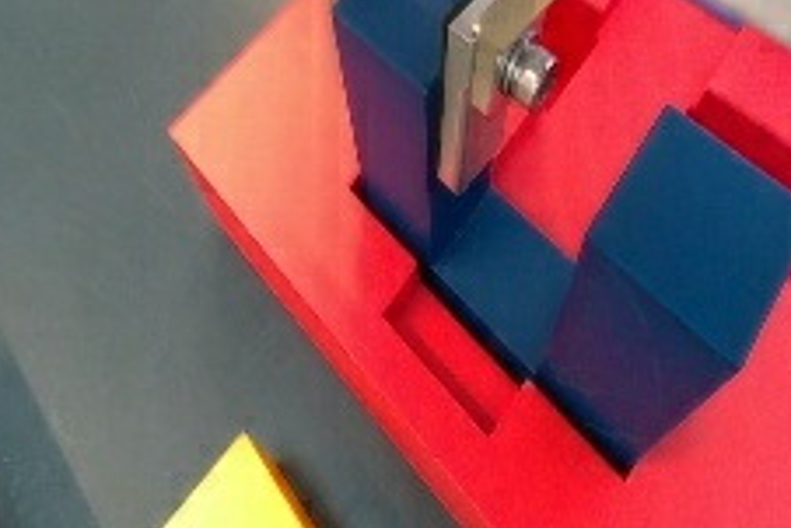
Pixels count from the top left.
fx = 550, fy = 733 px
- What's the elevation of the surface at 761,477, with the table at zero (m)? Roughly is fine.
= 0.05
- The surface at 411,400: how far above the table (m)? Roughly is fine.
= 0.05
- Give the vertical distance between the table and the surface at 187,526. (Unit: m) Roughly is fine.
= 0.04
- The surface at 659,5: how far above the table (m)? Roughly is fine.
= 0.04
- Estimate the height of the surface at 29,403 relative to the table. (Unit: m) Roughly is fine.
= 0.00
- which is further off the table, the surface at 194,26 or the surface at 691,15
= surface at 691,15
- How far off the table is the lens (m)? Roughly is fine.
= 0.21
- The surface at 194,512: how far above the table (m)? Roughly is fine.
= 0.04
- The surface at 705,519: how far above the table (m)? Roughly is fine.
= 0.05
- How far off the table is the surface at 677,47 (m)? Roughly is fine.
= 0.04
